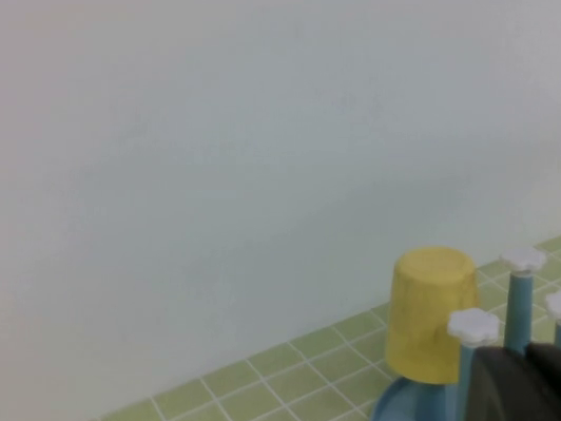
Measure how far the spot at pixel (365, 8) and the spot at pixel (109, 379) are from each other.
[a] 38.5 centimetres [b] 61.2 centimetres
a
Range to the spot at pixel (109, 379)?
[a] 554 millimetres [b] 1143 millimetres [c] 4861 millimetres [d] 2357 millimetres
a
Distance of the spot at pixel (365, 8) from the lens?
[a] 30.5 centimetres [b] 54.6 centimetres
b
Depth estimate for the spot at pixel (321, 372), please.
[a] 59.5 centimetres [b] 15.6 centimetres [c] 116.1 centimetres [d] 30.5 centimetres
a
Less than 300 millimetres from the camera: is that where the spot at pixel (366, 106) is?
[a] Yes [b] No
b
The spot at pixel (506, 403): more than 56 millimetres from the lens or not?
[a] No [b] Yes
b
